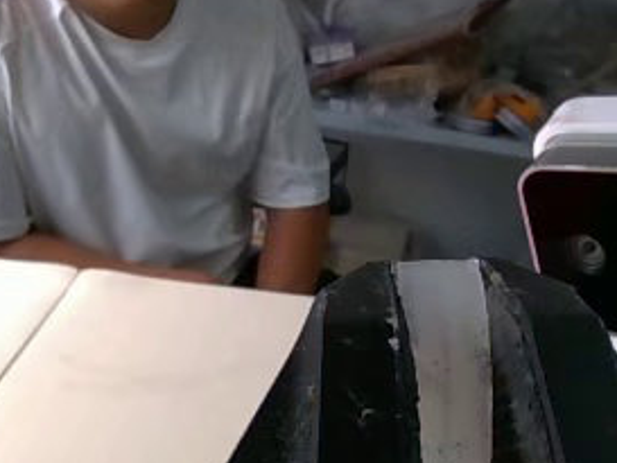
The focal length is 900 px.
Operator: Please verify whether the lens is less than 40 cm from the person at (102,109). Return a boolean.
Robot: False
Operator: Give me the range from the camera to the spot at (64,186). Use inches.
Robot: ~38.3 in
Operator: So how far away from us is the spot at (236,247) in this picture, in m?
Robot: ~1.111 m
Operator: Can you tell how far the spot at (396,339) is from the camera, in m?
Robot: ~0.080 m
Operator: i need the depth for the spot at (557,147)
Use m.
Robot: ~0.165 m
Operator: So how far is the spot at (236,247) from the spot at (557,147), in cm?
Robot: ~95.6 cm
